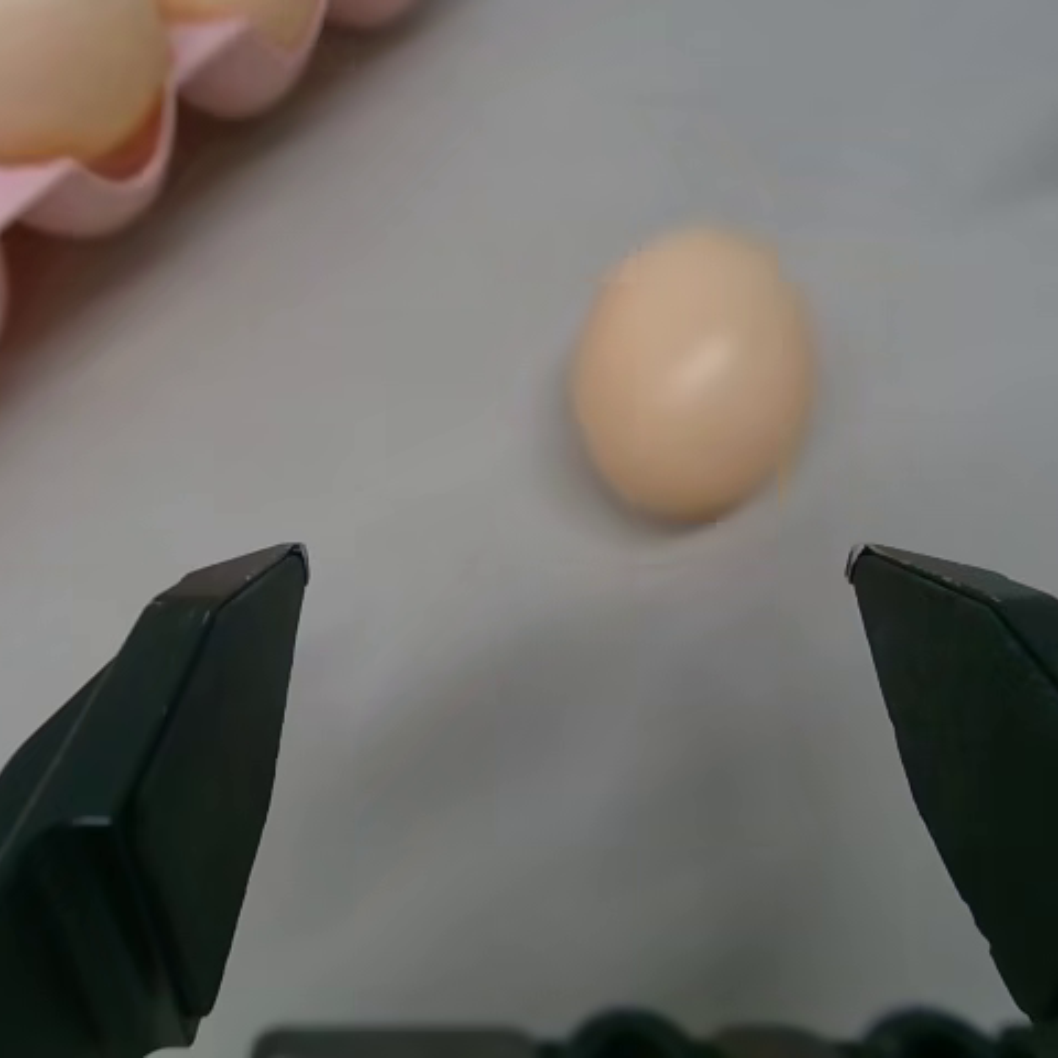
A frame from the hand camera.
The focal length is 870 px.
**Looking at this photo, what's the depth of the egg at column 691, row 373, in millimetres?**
It's roughly 135 millimetres from the lens.

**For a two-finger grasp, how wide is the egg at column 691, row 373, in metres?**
Around 0.045 metres, I'd say.

